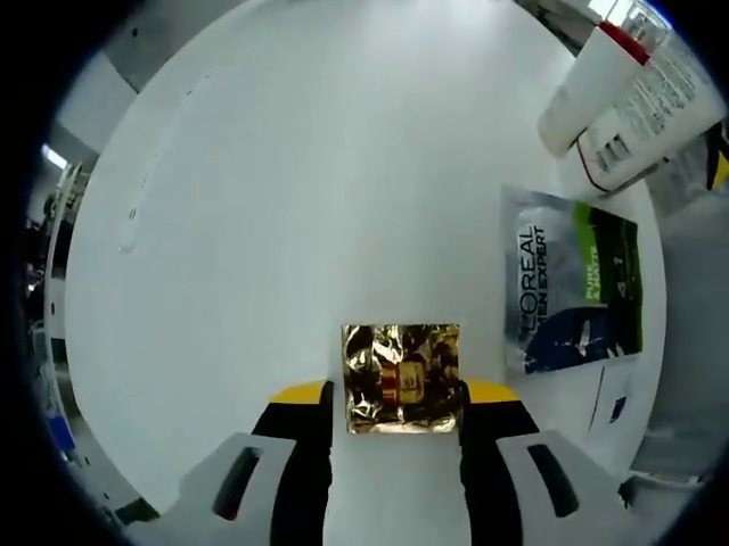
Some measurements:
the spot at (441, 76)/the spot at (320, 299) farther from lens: the spot at (441, 76)
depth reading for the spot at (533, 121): 14.7 centimetres
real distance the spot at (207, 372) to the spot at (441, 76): 30.2 centimetres
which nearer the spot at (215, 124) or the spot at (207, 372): the spot at (207, 372)
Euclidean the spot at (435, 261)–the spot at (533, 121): 16.3 centimetres
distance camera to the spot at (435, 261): 13.2 centimetres
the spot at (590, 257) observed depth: 12.6 centimetres
